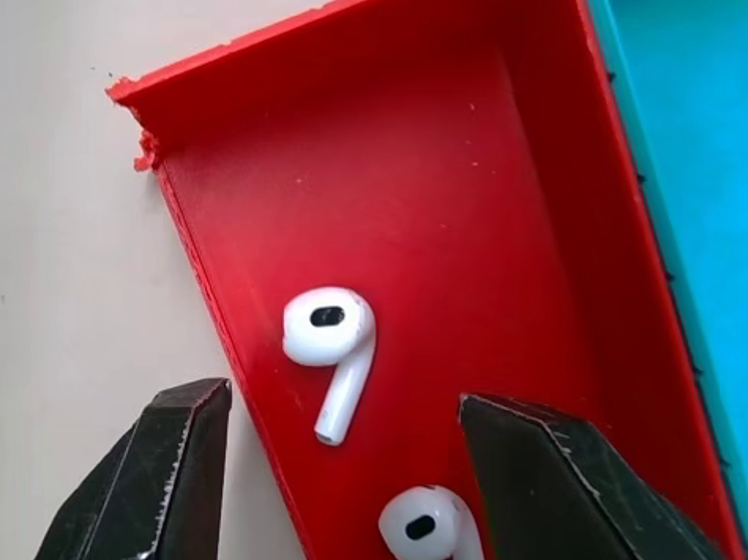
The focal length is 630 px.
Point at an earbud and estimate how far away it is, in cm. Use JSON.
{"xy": [329, 322], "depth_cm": 12.3}
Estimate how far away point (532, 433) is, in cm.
8.0
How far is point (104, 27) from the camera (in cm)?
13.2
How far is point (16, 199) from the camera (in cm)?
13.6
